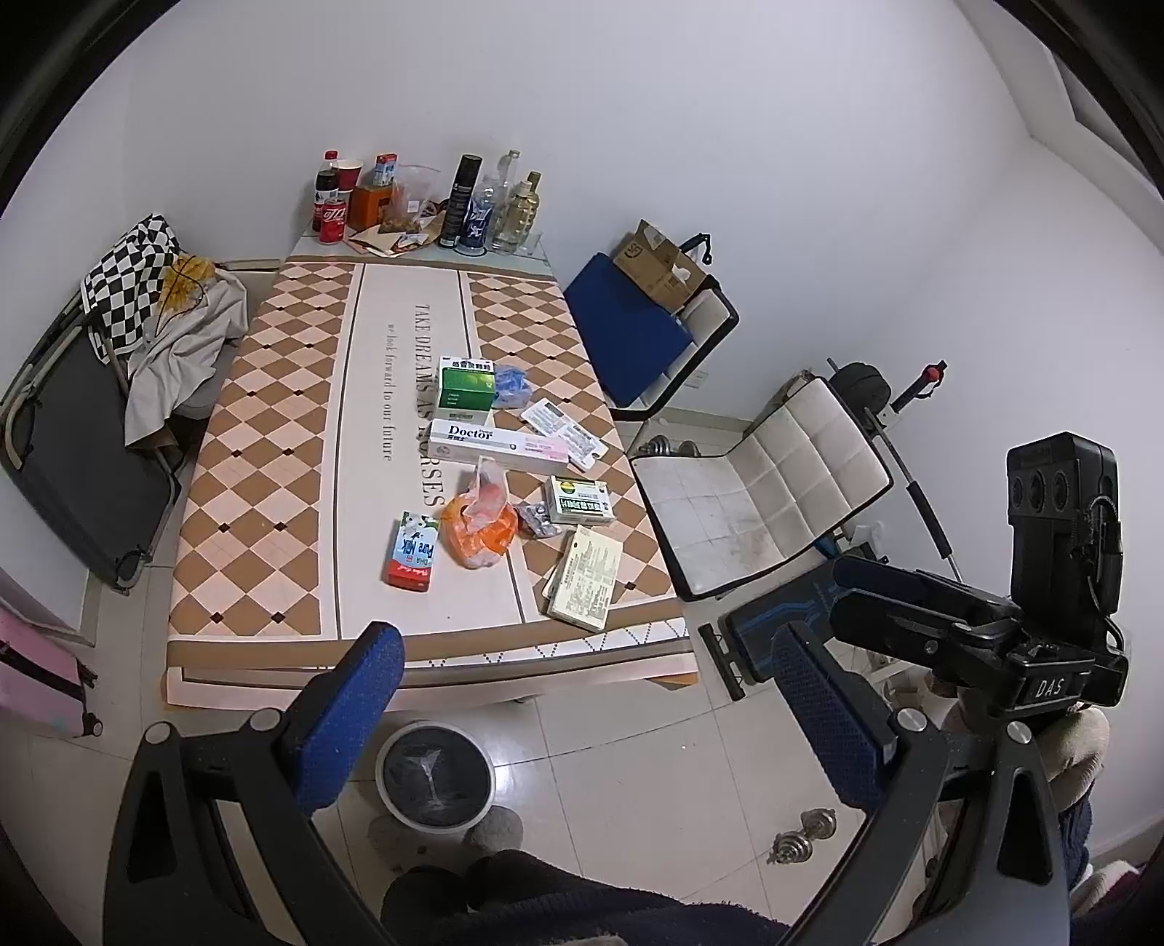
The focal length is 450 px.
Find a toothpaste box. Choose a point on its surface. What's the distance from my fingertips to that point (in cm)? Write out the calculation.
Where the fingertips would meet: at (582, 611), depth ≈ 13.1 cm
Toothpaste box: at (450, 442), depth ≈ 61.4 cm
Forward = object depth − fingertip depth = 61.4 − 13.1 = 48.3 cm
Right of the fingertips ≈ -18.8 cm
Down from the fingertips ≈ -11.0 cm
Distance = √(forward² + right² + down²) = √(48.3² + (-18.8)² + (-11.0)²) = 53.0 cm
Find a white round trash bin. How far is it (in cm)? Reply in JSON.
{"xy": [434, 773], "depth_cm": 92.7}
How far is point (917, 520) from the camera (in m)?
1.65
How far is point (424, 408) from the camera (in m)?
0.67
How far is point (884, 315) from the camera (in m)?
1.75
